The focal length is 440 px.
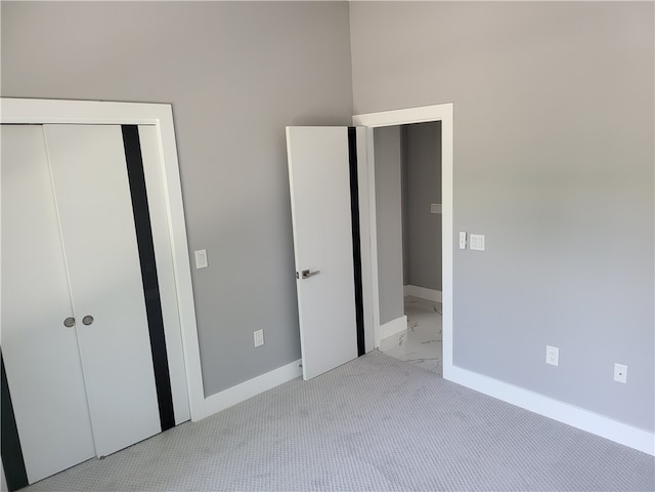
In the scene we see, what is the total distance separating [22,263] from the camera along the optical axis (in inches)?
88.7

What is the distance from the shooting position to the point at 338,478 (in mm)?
2344

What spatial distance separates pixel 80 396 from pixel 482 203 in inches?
107

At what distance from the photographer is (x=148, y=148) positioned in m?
2.57

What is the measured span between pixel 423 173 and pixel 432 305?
1530 millimetres

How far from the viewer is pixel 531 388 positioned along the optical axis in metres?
2.86

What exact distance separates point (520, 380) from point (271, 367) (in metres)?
1.75

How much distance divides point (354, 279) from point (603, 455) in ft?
6.48

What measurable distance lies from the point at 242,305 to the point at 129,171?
3.76 feet

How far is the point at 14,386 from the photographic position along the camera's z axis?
90.7 inches

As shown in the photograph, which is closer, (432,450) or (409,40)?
(432,450)

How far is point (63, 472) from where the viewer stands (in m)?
2.51

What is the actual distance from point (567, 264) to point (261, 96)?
2215mm

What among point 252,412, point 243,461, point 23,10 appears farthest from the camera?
point 252,412

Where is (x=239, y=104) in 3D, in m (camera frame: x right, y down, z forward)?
(-0.58, -0.94, 2.90)

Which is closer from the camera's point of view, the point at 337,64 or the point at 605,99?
the point at 605,99

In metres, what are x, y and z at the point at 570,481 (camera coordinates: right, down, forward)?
(1.24, 1.20, 2.24)

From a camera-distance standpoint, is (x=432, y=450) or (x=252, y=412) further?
(x=252, y=412)

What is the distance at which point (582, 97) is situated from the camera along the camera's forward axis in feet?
7.76

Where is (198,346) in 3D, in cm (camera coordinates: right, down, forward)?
(-85, 66, 288)

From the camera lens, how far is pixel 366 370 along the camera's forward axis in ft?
11.6

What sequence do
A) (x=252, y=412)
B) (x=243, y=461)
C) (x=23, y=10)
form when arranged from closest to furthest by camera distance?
(x=23, y=10), (x=243, y=461), (x=252, y=412)

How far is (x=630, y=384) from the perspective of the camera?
243 centimetres
